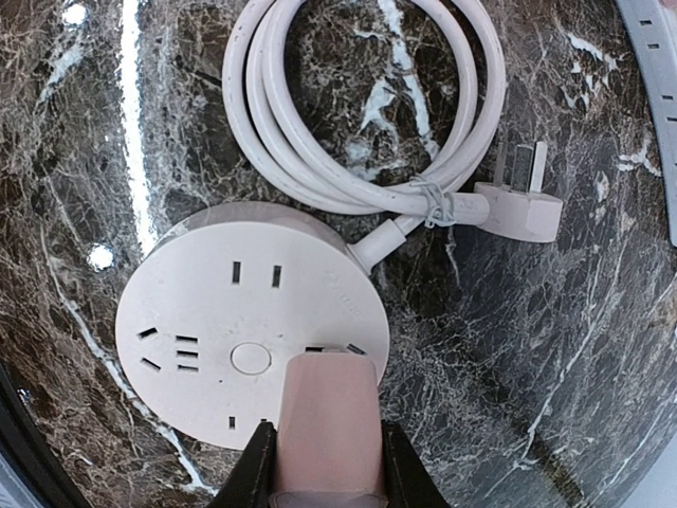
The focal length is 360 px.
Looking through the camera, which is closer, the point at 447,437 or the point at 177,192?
the point at 177,192

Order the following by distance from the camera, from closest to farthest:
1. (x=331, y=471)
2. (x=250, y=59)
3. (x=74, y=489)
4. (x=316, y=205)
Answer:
(x=331, y=471) → (x=250, y=59) → (x=316, y=205) → (x=74, y=489)

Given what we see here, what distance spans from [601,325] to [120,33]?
29.7 cm

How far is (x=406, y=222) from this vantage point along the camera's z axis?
0.419 feet

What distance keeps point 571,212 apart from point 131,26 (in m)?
0.211

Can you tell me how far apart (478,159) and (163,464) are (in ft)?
0.741

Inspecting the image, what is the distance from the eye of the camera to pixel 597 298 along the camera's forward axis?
17.8cm

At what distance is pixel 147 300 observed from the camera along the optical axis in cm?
10.8

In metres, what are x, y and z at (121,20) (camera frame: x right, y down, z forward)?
(-0.077, -0.086, 0.099)

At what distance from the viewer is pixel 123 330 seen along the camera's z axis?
111 millimetres

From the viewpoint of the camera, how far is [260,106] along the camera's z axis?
0.113m

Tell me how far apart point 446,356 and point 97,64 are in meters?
0.201

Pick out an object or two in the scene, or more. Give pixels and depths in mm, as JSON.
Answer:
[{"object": "pink plug", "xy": [326, 418], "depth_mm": 79}, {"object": "round white socket hub", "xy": [213, 307], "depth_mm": 113}, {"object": "white three-pin plug", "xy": [518, 206], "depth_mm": 111}]

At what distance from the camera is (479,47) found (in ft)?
0.400

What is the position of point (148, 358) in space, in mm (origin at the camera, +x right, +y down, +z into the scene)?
(-65, 37, 116)

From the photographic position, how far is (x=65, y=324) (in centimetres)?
13.6

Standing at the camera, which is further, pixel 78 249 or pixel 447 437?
pixel 447 437

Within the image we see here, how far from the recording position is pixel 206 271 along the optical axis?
108mm
